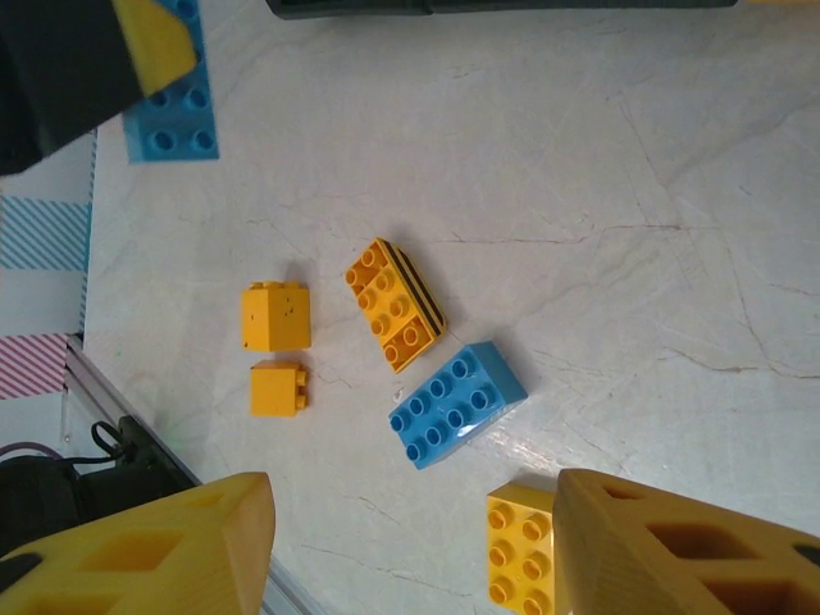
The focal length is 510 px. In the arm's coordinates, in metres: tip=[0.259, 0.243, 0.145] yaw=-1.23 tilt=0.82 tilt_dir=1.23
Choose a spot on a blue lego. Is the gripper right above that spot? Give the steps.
Blue lego: at (468, 393)
Going straight down, the gripper lands at: (633, 402)
Offset right in the picture ≈ -0.065 m
Offset up in the picture ≈ 0.001 m
Picture right, in the arm's axes = (cos(yaw), sin(yaw)) = (cos(-1.23), sin(-1.23)) = (0.334, -0.942)
Picture up, in the arm's axes = (-sin(yaw), cos(yaw)) = (0.942, 0.334)
Move = offset right × picture right + offset up × picture up = -0.065 × (0.334, -0.942) + 0.001 × (0.942, 0.334) = (-0.021, 0.062) m
Goal = tip + move = (0.259, 0.243) + (-0.021, 0.062) = (0.238, 0.305) m
Length of the move = √((-0.021)² + 0.062²) = 0.065 m
Lined up (within 0.02 m)? 0.065 ≥ 0.02, so no
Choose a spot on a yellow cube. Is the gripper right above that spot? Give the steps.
Yellow cube: at (274, 306)
Going straight down, the gripper lands at: (633, 402)
Offset right in the picture ≈ -0.197 m
Offset up in the picture ≈ 0.042 m
Picture right, in the arm's axes = (cos(yaw), sin(yaw)) = (cos(-1.23), sin(-1.23)) = (0.334, -0.942)
Picture up, in the arm's axes = (-sin(yaw), cos(yaw)) = (0.942, 0.334)
Move = offset right × picture right + offset up × picture up = -0.197 × (0.334, -0.942) + 0.042 × (0.942, 0.334) = (-0.026, 0.200) m
Goal = tip + move = (0.259, 0.243) + (-0.026, 0.200) = (0.233, 0.443) m
Length of the move = √((-0.026)² + 0.200²) = 0.202 m
Lined up (within 0.02 m)? 0.202 ≥ 0.02, so no
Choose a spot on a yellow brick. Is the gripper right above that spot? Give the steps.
Yellow brick: at (519, 511)
Going straight down, the gripper lands at: (633, 402)
Offset right in the picture ≈ -0.041 m
Offset up in the picture ≈ -0.047 m
Picture right, in the arm's axes = (cos(yaw), sin(yaw)) = (cos(-1.23), sin(-1.23)) = (0.334, -0.942)
Picture up, in the arm's axes = (-sin(yaw), cos(yaw)) = (0.942, 0.334)
Move = offset right × picture right + offset up × picture up = -0.041 × (0.334, -0.942) + (-0.047) × (0.942, 0.334) = (-0.058, 0.023) m
Goal = tip + move = (0.259, 0.243) + (-0.058, 0.023) = (0.201, 0.266) m
Length of the move = √((-0.058)² + 0.023²) = 0.062 m
Lined up (within 0.02 m)? 0.062 ≥ 0.02, so no
